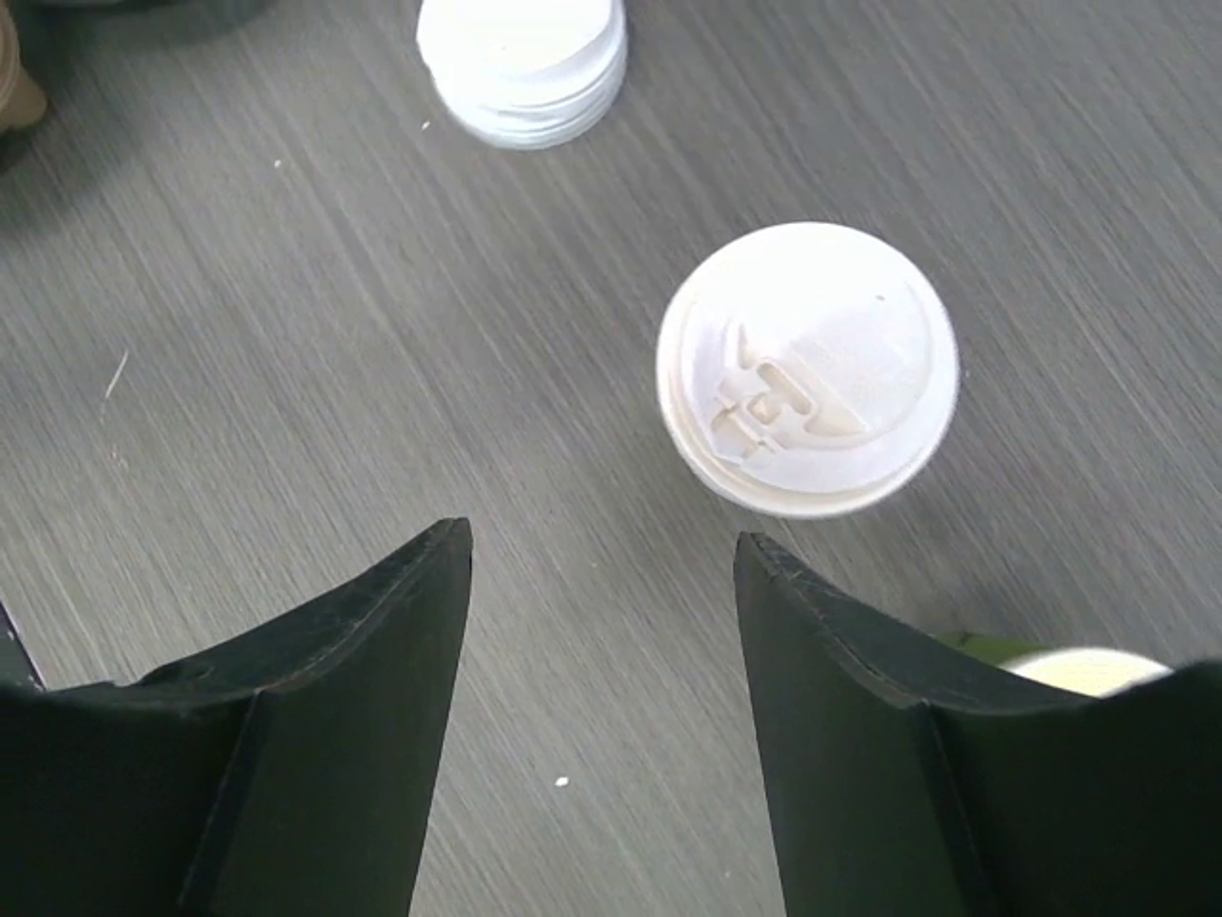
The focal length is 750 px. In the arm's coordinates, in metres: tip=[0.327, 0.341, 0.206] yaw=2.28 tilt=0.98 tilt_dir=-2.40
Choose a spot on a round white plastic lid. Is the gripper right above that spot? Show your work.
Round white plastic lid: at (808, 354)
Going straight down, the gripper lands at: (626, 542)
Offset right in the picture ≈ 0.056 m
Offset up in the picture ≈ 0.055 m
Picture right, in the arm's axes = (cos(yaw), sin(yaw)) = (cos(2.28), sin(2.28)) = (-0.651, 0.759)
Picture up, in the arm's axes = (-sin(yaw), cos(yaw)) = (-0.759, -0.651)
Move = offset right × picture right + offset up × picture up = 0.056 × (-0.651, 0.759) + 0.055 × (-0.759, -0.651) = (-0.078, 0.007) m
Target = tip + move = (0.327, 0.341) + (-0.078, 0.007) = (0.249, 0.348) m
Distance to move = √((-0.078)² + 0.007²) = 0.078 m
Lined up (within 0.02 m)? 0.078 ≥ 0.02, so no
